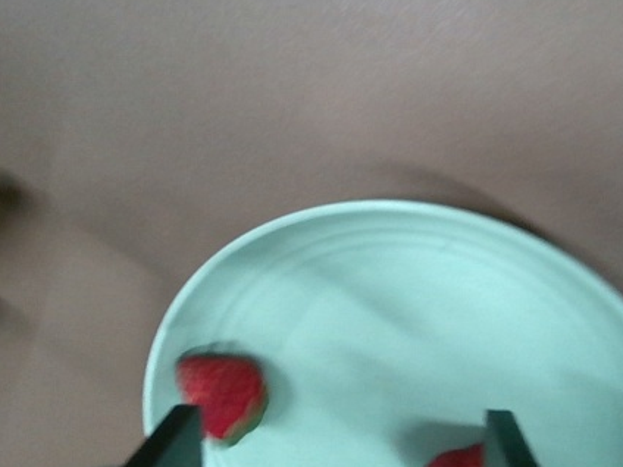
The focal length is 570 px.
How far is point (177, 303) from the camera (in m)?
0.204
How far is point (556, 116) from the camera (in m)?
0.183
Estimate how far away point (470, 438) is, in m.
0.216
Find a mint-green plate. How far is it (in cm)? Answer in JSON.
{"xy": [398, 319], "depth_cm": 20.9}
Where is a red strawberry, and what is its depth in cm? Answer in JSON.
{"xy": [225, 385], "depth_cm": 21.0}
